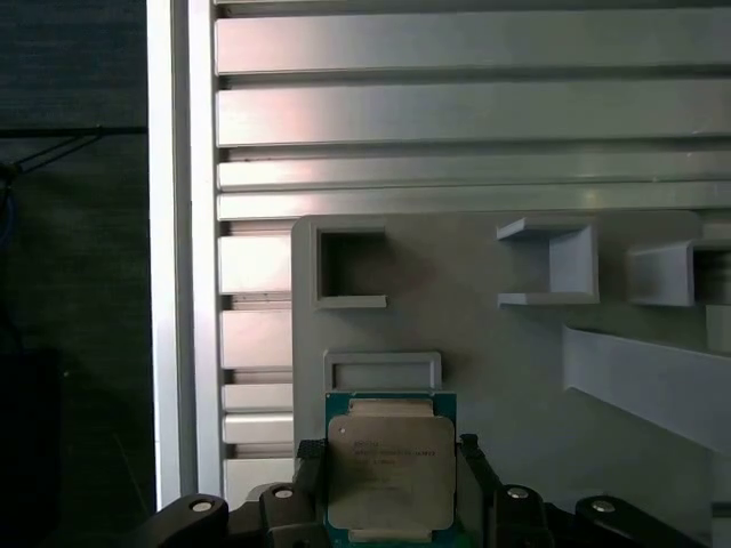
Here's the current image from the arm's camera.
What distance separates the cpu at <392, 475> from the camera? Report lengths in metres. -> 0.150 m
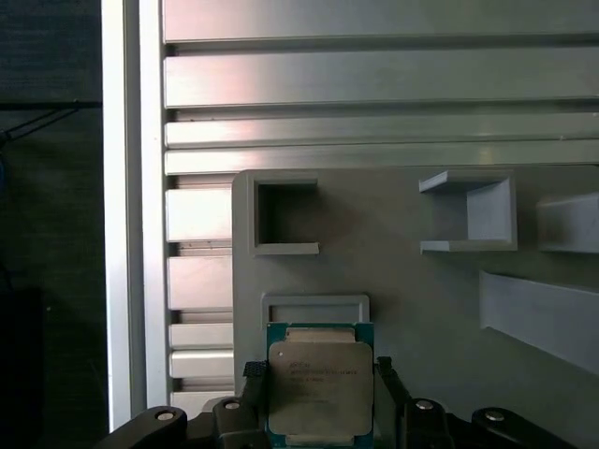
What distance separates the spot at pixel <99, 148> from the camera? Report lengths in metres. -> 1.081 m
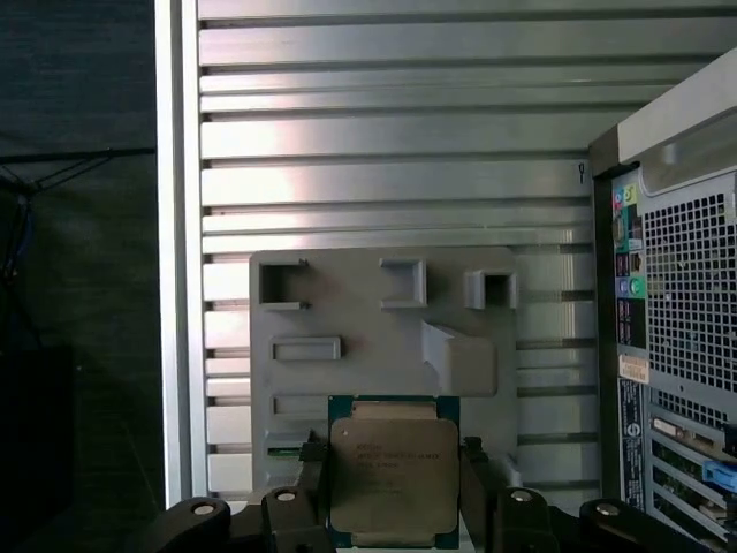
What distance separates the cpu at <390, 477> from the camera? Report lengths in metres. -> 0.151 m
